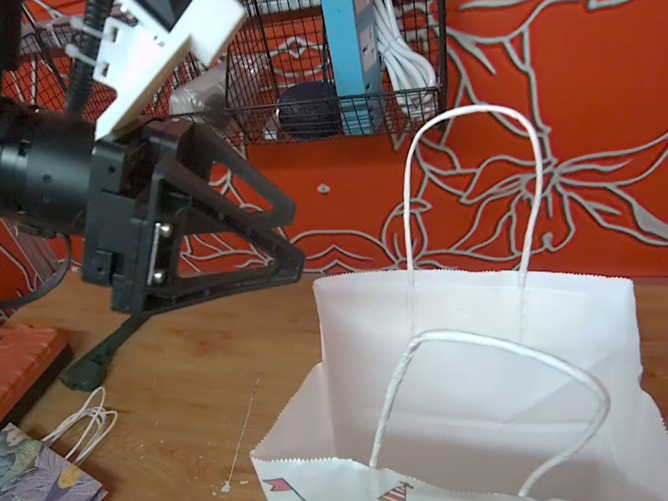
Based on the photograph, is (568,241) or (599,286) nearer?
(599,286)

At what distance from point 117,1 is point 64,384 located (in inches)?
25.30

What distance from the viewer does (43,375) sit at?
0.726 m

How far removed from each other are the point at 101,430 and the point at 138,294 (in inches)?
19.20

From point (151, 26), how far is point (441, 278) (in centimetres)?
23.2

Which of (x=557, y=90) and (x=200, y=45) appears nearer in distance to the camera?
(x=200, y=45)

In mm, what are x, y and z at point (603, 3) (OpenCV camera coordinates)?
(298, -250, 571)

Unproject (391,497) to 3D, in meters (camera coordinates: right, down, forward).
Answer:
(0.028, 0.112, 0.227)

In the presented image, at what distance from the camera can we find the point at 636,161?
25.20 inches

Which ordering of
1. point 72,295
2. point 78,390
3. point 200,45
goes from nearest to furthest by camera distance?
point 200,45
point 78,390
point 72,295

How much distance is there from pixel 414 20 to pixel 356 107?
156mm

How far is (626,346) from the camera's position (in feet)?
0.974

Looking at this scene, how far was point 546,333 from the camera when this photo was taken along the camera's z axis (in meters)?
0.333

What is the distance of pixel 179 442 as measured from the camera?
1.974 ft

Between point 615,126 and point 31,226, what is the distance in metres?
0.638

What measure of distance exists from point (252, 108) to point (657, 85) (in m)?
0.476

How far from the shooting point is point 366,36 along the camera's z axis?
0.508m

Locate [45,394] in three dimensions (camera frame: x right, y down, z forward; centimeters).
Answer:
(-42.8, 20.1, 71.5)

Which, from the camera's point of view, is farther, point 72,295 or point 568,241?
point 72,295

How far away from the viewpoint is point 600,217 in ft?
2.256

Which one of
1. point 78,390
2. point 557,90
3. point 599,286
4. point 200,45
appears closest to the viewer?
point 200,45

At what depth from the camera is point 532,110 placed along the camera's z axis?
25.29 inches

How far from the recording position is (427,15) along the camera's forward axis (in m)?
0.600
